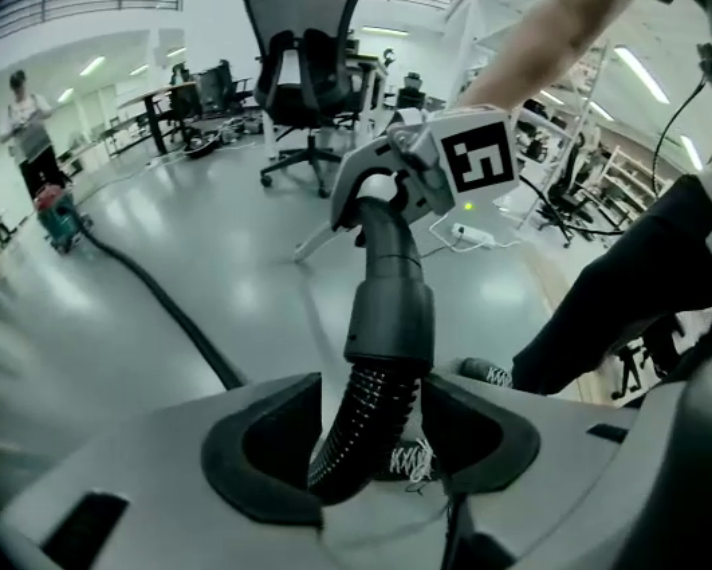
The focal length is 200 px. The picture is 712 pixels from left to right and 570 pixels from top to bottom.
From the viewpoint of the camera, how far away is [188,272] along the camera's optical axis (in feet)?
2.270

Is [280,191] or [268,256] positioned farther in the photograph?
[280,191]

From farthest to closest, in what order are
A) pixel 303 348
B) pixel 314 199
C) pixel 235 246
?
pixel 314 199 → pixel 235 246 → pixel 303 348

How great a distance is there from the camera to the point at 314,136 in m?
1.066

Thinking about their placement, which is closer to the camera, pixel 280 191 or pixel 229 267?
pixel 229 267

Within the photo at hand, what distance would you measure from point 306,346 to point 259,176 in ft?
4.037

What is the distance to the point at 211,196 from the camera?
1042 mm

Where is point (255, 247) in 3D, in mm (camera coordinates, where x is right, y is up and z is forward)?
(-423, 154, 800)

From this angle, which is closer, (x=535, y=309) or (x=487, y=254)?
(x=535, y=309)

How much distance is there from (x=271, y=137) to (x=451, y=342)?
5.773 ft

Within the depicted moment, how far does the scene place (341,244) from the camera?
2.783ft

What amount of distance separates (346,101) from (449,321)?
1078 mm

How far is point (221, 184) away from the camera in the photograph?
113.8cm

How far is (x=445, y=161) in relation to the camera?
13.5 cm

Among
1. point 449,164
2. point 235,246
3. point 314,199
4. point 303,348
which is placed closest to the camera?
point 449,164

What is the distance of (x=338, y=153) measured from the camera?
4.494 ft

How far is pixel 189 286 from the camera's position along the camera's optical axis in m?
0.658

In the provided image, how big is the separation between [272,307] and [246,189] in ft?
2.915

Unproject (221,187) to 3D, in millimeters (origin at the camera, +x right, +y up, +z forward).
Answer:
(-882, 625, 1117)

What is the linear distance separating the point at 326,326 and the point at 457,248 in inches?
27.71

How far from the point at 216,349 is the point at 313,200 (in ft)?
2.792

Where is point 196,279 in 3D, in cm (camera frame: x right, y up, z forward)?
(-61.6, 1.6, 67.9)

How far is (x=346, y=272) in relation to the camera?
75.3 cm
